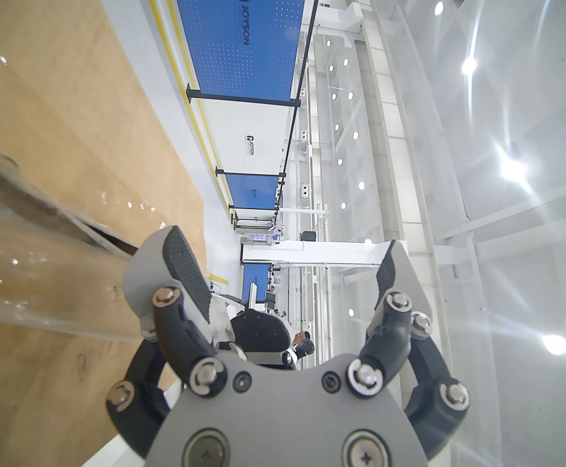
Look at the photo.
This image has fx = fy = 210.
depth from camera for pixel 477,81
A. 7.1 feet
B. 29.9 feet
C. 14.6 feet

C

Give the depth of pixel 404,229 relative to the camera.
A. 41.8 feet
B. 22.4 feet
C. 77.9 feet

B

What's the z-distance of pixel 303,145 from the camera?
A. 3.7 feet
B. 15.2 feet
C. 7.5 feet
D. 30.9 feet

D

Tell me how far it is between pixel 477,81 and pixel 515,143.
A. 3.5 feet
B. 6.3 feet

B

